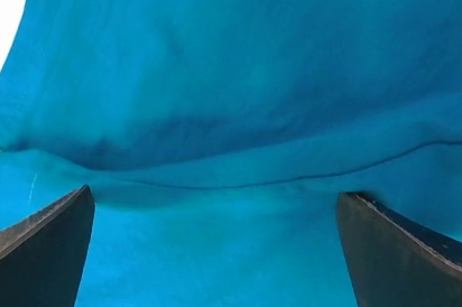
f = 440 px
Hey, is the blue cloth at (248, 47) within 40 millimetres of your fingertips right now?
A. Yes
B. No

B

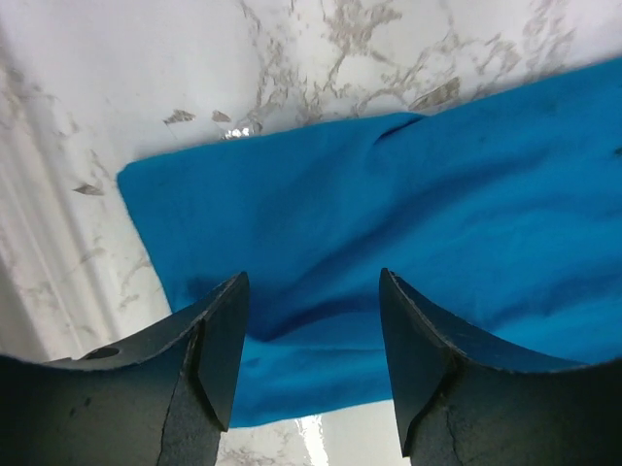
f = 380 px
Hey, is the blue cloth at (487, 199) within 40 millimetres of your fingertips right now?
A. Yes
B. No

B

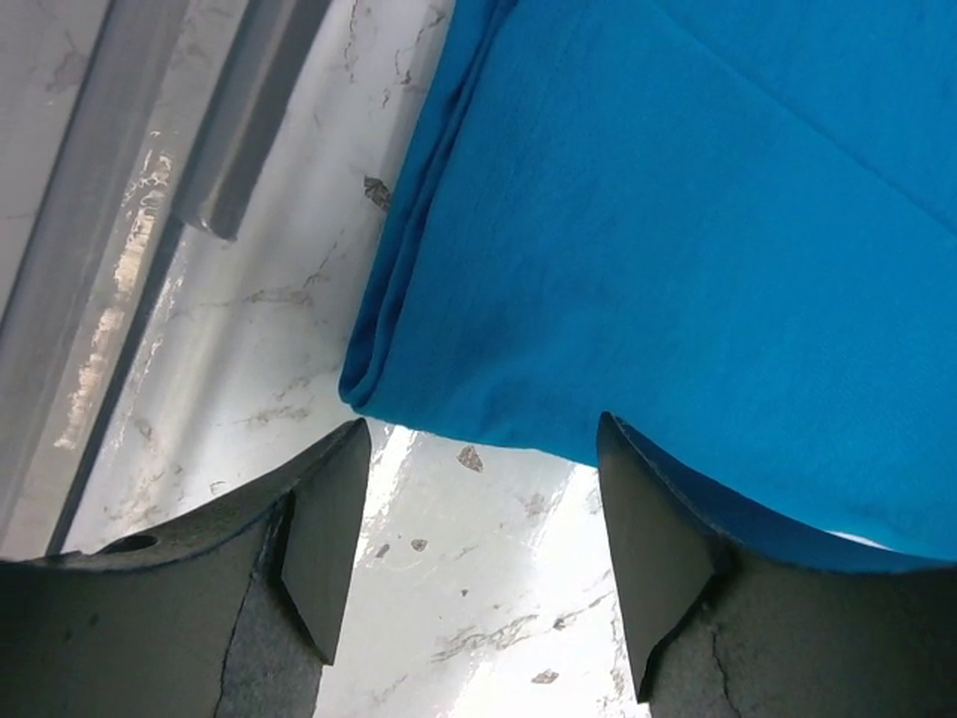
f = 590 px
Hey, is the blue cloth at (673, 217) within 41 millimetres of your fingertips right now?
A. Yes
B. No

B

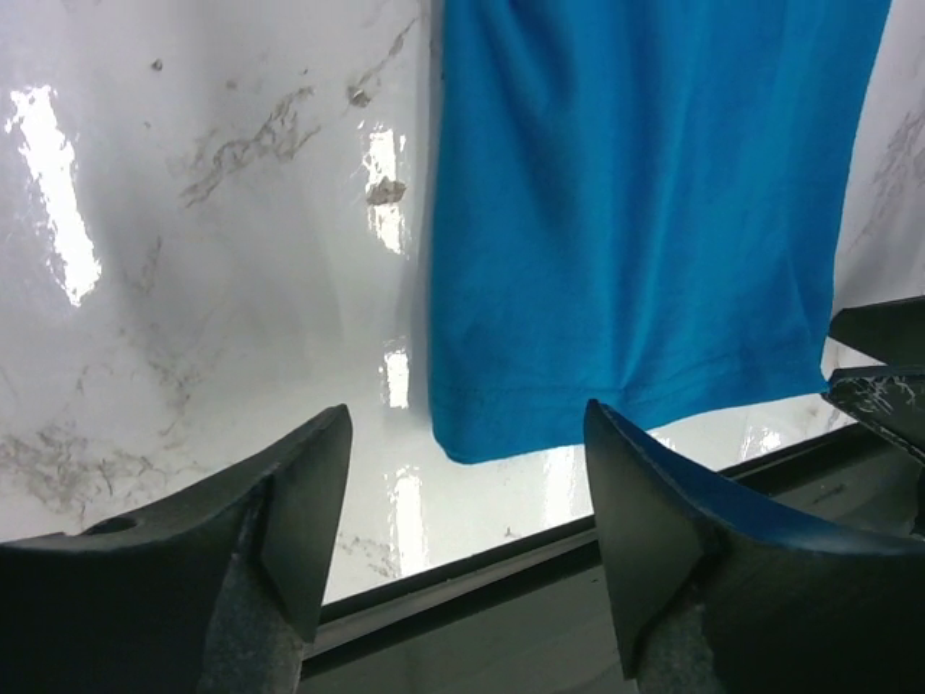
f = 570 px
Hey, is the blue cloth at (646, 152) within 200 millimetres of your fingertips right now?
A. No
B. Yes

B

